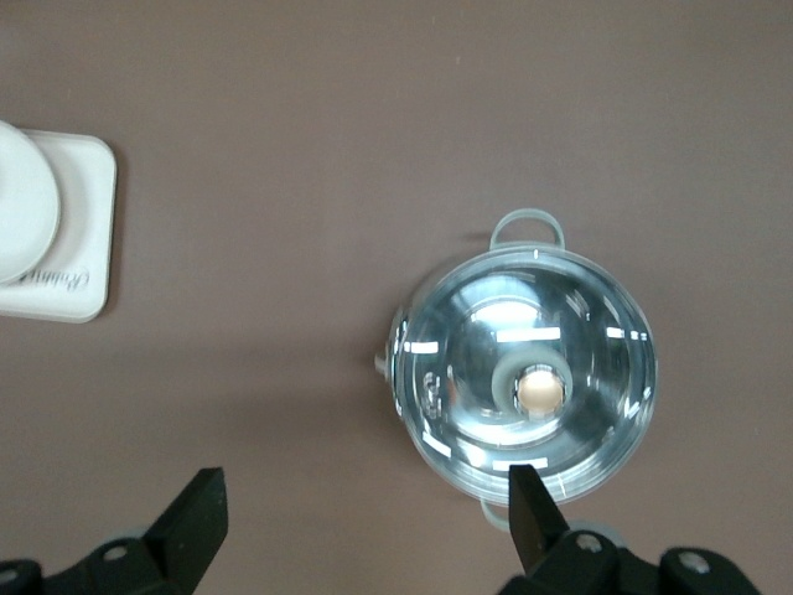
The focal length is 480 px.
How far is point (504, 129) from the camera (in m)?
0.562
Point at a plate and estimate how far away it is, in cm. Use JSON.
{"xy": [29, 189], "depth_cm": 57.7}
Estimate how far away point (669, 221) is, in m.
0.561
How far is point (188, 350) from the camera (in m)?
0.590
